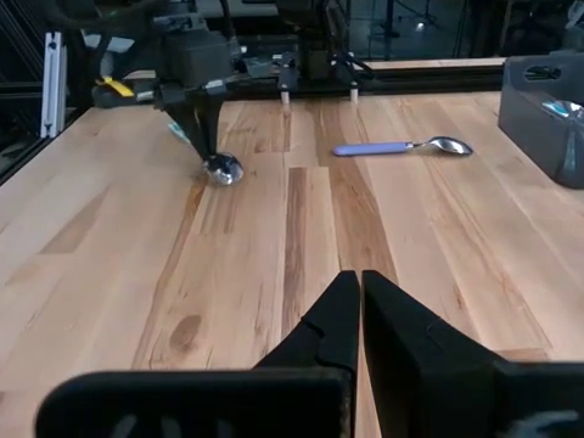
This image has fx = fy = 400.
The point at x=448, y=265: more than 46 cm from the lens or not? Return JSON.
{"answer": false}
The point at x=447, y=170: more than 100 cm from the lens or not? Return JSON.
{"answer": false}
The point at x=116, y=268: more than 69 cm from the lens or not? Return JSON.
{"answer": false}
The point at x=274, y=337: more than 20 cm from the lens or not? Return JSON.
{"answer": true}
